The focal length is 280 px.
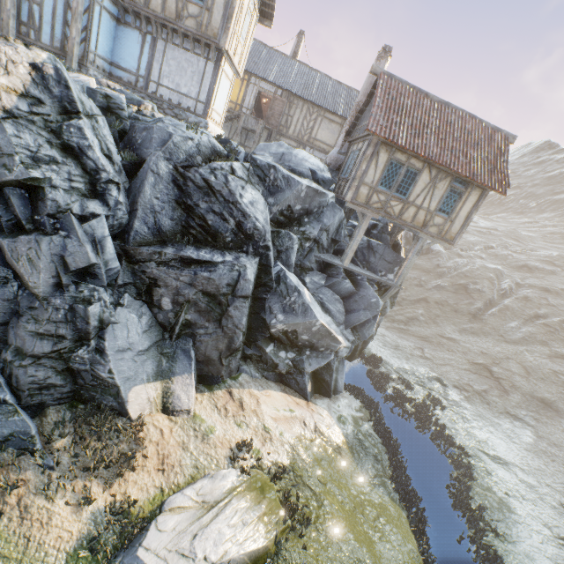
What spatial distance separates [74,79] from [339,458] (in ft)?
50.1

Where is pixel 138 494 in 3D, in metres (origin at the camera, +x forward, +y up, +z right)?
(6.60, -4.98, -3.35)

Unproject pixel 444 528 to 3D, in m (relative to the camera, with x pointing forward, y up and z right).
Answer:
(10.80, -9.44, 6.23)

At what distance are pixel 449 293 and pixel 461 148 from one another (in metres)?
23.5

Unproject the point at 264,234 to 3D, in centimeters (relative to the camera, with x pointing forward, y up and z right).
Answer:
(1072, 179, -65)

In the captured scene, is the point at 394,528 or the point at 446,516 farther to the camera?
the point at 446,516

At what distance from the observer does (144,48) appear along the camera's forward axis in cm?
1316

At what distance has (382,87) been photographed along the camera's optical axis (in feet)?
43.4

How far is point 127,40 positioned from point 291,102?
12.6m

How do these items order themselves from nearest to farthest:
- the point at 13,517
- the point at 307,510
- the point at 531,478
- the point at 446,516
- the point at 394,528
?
the point at 13,517, the point at 307,510, the point at 394,528, the point at 446,516, the point at 531,478

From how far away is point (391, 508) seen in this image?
33.1ft

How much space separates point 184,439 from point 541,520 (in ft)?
52.6

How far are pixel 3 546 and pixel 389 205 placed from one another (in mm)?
15929

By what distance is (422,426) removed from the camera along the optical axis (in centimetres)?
1587

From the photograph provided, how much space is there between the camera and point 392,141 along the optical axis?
12.3 metres

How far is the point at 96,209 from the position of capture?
703 cm

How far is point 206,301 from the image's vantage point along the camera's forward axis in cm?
930

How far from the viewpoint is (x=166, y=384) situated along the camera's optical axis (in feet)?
28.1

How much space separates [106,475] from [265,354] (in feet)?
22.2

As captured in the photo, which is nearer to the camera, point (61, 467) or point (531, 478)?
point (61, 467)

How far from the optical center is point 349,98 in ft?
78.4

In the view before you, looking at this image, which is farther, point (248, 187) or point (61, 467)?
point (248, 187)

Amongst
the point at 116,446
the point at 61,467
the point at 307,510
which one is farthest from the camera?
the point at 307,510
